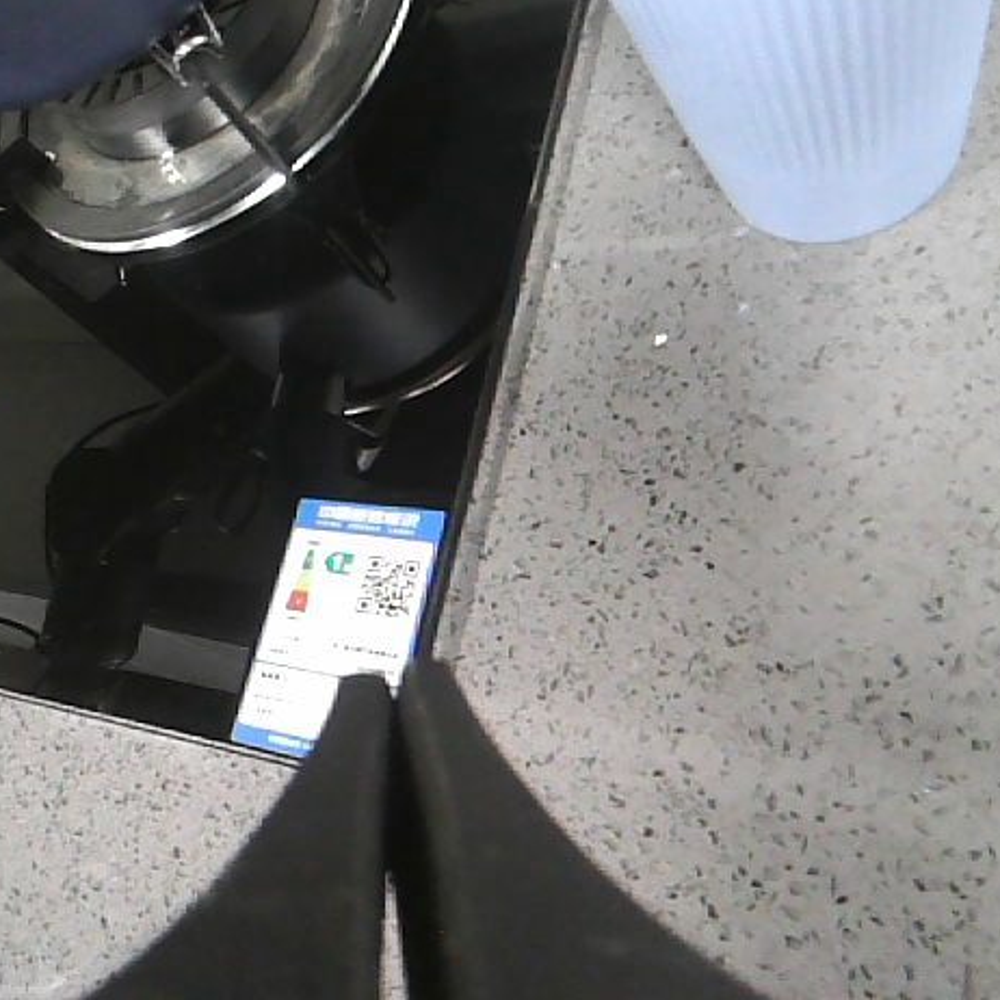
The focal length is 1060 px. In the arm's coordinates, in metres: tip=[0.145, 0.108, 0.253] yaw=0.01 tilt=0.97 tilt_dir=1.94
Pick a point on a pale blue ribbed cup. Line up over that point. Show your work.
Pale blue ribbed cup: at (817, 79)
Where the gripper would land: (696, 885)
Offset right in the picture ~ 0.062 m
Offset up in the picture ~ 0.128 m
Picture right, in the arm's axes = (cos(yaw), sin(yaw)) = (cos(0.01), sin(0.01)) = (1.000, 0.010)
Picture up, in the arm's axes = (-sin(yaw), cos(yaw)) = (-0.010, 1.000)
Move = offset right * picture right + offset up * picture up = 0.062 * (1.000, 0.010) + 0.128 * (-0.010, 1.000) = (0.061, 0.129) m
New position = tip + move = (0.145, 0.108) + (0.061, 0.129) = (0.206, 0.237) m
Distance to move = sqrt(0.061**2 + 0.129**2) = 0.143 m
Lined up already (within 0.02 m)? 0.143 >= 0.02, so no
